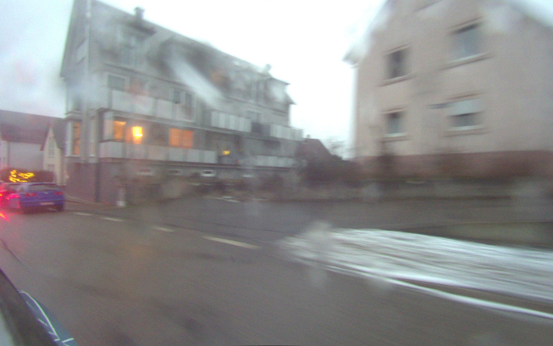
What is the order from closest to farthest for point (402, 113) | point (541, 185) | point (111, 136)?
point (541, 185)
point (402, 113)
point (111, 136)

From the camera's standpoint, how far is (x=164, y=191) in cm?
1533

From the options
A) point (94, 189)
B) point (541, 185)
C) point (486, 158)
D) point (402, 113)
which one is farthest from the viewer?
point (94, 189)

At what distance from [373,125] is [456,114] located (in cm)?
362

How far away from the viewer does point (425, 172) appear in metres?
11.4

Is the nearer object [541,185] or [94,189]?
[541,185]

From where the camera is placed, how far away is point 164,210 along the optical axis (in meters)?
12.7

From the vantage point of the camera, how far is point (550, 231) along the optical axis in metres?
5.33

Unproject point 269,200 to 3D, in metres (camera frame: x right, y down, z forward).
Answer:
(-0.14, 1.21, 12.38)

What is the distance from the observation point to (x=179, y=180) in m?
16.1

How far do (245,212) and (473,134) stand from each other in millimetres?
8716

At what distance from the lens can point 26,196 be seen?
12.9 meters

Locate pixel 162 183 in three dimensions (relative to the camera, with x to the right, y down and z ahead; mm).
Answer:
(-5948, 582, 15537)

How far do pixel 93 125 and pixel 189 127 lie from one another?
5940 mm

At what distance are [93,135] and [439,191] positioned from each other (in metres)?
19.4

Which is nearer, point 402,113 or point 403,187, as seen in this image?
point 403,187

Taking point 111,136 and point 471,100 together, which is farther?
point 111,136

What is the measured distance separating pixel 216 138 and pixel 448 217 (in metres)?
20.1

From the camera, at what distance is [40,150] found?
35.3 m

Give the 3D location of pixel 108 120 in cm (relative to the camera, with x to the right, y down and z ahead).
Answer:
(-1035, -318, 1817)

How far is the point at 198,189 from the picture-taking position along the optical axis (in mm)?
16587

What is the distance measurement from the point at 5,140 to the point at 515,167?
45.7m

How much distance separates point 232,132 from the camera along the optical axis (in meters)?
22.3
